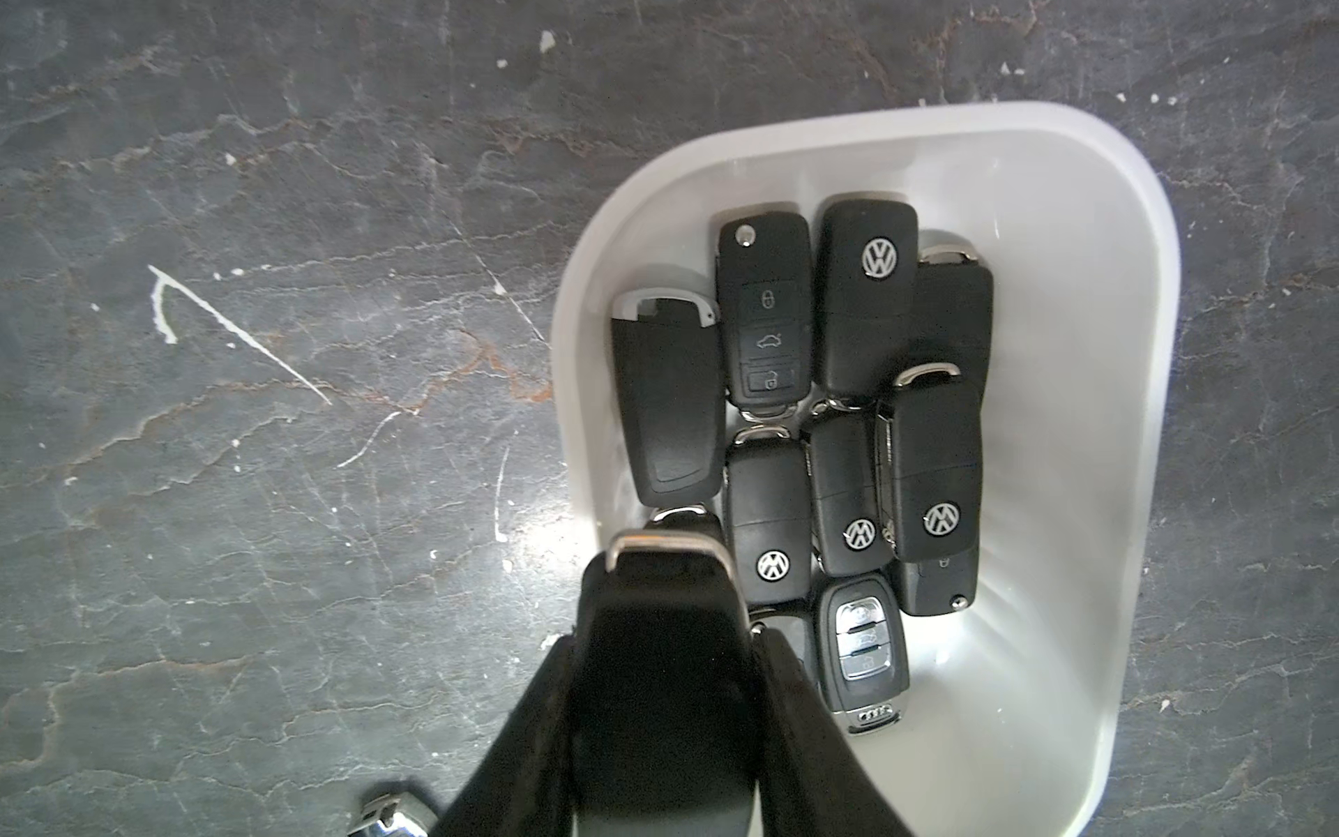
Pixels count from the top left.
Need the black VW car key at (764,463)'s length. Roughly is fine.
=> 3 inches
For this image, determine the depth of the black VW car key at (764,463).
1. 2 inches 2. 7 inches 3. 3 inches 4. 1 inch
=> 2
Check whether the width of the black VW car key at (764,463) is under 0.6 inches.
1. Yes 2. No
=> 2
